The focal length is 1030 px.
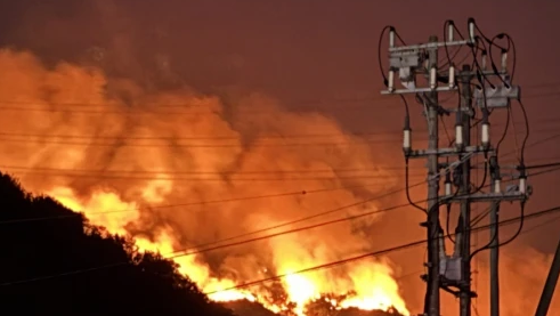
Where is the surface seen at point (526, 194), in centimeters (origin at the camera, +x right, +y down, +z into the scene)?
(664, 99, 2820)

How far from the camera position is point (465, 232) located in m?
28.3

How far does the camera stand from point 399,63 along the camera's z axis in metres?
28.1

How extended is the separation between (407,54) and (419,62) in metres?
0.39

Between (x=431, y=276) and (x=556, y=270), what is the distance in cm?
362

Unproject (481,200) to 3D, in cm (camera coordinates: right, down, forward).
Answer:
(544, 114, 2812)

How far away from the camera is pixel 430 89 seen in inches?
1084

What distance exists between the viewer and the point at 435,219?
26737 millimetres

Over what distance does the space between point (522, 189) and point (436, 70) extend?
3990 millimetres

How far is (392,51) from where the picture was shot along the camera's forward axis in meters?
28.2

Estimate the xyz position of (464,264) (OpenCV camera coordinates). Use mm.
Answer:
(4917, 2827, 27740)

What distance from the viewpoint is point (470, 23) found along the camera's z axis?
28.2 meters

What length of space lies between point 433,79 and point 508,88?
2932 millimetres

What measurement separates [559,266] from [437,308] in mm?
3896

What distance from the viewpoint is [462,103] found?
97.1ft

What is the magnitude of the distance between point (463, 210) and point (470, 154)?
5.48ft

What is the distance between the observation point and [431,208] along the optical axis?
2696 centimetres

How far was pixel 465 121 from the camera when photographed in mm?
29553
